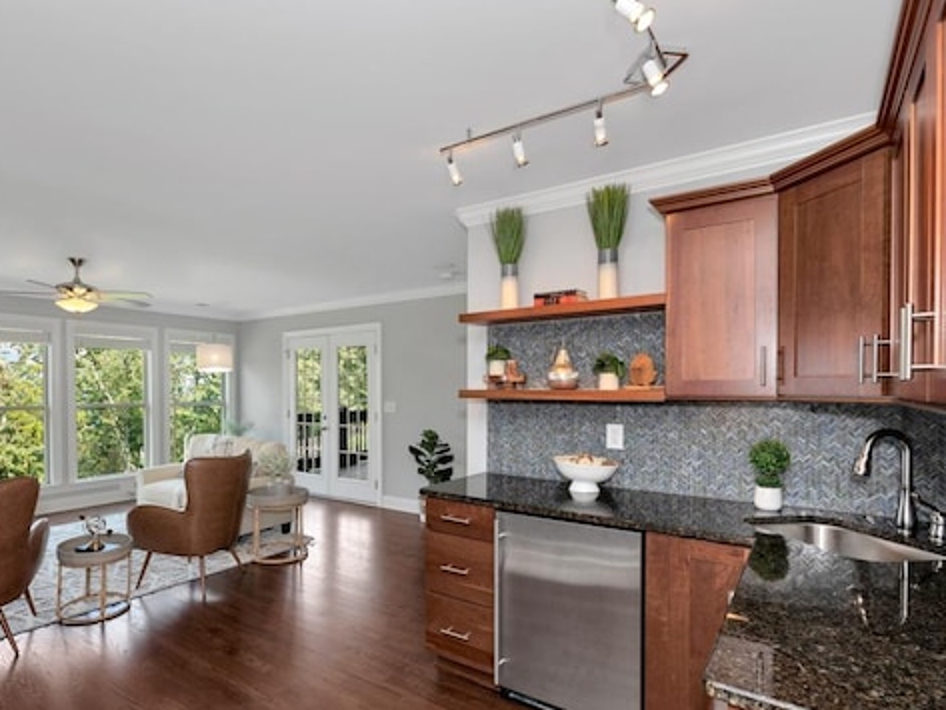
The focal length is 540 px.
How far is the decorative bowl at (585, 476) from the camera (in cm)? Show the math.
Edges: (555, 464), (618, 464)
Real size ≈ 30.0 cm
Size in the image = 618 − 555 = 63 px
Distance = focal length × real size ÷ size in the image = 540 × 30.0 ÷ 63 = 257.1 cm
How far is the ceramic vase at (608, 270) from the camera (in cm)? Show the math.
Edges: (608, 248), (608, 298)
Real size ≈ 24.9 cm
Size in the image = 298 − 248 = 50 px
Distance = focal length × real size ÷ size in the image = 540 × 24.9 ÷ 50 = 268.9 cm
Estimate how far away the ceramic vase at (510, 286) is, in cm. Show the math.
Edges: (509, 262), (509, 309)
Real size ≈ 25.8 cm
Size in the image = 309 − 262 = 47 px
Distance = focal length × real size ÷ size in the image = 540 × 25.8 ÷ 47 = 296.4 cm
